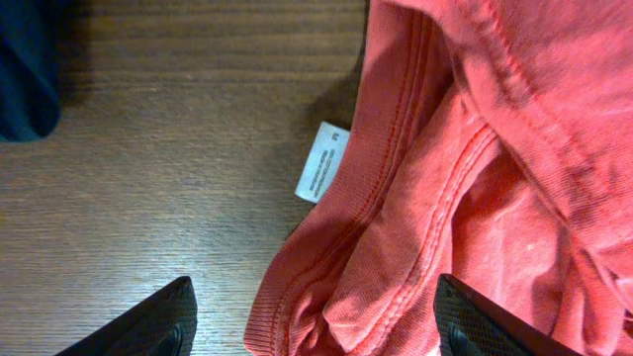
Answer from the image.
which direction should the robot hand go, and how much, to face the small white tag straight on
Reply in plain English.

The in-plane displacement between the gripper axis and the small white tag amounts to 0.001 meters right and 0.017 meters up.

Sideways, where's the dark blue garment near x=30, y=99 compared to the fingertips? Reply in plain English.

For the fingers to line up with the dark blue garment, the hand should shift 0.099 meters left.

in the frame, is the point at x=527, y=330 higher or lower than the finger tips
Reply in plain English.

The point at x=527, y=330 is lower in the frame.

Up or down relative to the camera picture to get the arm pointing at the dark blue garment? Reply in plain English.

For pointing at the dark blue garment, the required shift in the wrist image is up.

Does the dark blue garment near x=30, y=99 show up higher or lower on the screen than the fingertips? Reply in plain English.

In the image, the dark blue garment near x=30, y=99 appears higher than the fingertips.

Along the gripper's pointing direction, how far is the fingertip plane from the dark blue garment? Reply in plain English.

Counting only the direction the gripper points, the dark blue garment is ahead of the jaw tips by 0.040 meters.

